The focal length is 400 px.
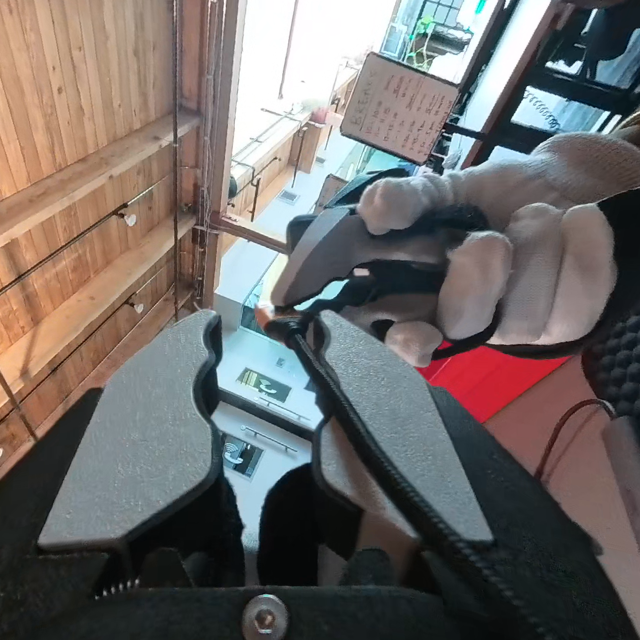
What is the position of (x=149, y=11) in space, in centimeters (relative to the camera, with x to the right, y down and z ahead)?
(-148.0, -261.9, 344.2)

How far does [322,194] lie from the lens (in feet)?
5.33

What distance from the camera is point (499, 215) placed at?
19.9 cm

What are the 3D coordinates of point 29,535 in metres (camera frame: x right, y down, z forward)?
(-0.045, 0.034, 0.055)

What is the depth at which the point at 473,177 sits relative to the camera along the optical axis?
204 millimetres

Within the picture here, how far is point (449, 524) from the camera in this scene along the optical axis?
66mm

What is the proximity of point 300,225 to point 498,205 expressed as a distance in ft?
0.41

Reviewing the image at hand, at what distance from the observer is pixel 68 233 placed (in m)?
3.40

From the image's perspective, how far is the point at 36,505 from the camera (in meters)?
0.06

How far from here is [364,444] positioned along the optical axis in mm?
78

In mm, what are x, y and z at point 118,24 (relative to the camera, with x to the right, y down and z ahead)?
(-1622, -2343, 3175)

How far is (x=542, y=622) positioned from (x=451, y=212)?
6.14 inches

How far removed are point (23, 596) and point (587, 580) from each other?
0.08m

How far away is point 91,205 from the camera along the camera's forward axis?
141.03 inches

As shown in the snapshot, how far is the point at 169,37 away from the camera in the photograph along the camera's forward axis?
12.581 ft
